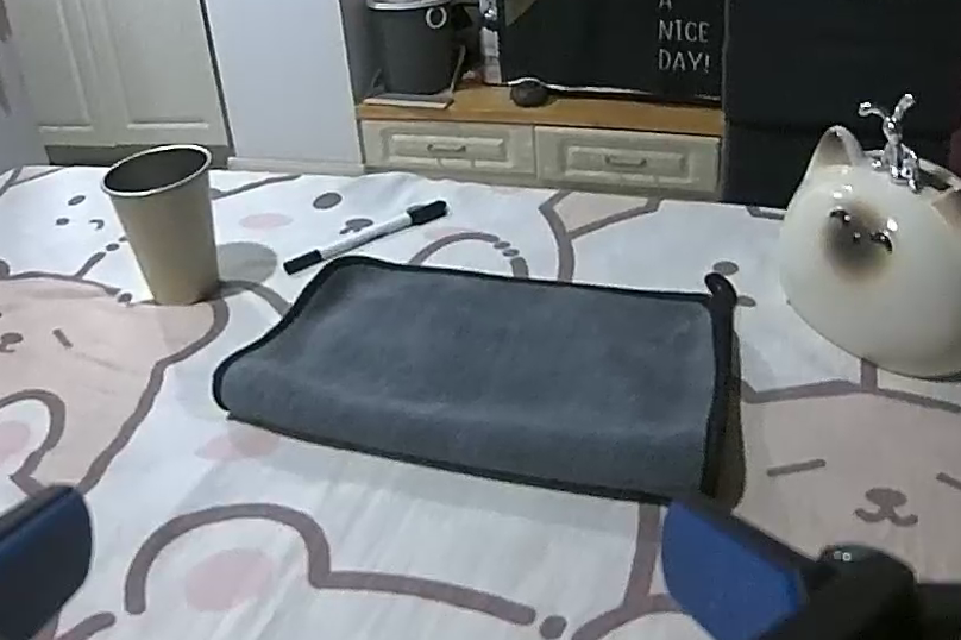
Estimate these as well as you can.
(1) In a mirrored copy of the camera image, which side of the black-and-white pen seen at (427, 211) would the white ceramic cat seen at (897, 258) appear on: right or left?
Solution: left
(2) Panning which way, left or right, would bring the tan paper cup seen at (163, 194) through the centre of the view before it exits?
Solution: left
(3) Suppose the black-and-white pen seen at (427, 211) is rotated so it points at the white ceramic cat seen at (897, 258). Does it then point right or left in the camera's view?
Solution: right
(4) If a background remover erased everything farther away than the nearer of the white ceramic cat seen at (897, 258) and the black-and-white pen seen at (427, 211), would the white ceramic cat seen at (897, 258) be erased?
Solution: no
